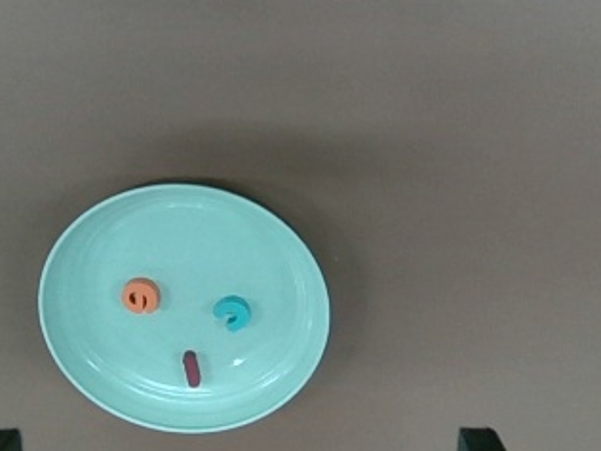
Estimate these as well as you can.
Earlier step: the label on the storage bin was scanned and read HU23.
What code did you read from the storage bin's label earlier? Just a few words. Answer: HU23
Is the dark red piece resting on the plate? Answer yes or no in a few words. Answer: Yes, it is.
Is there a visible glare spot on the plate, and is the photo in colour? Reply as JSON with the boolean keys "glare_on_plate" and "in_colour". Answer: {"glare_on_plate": true, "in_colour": true}
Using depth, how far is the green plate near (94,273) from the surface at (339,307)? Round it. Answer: Roughly 17 centimetres.
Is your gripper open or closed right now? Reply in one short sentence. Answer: My gripper looks open, with its two dark tips far apart.
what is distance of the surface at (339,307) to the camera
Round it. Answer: It's 53 centimetres away.
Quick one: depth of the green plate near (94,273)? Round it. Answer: The depth is 51 centimetres.
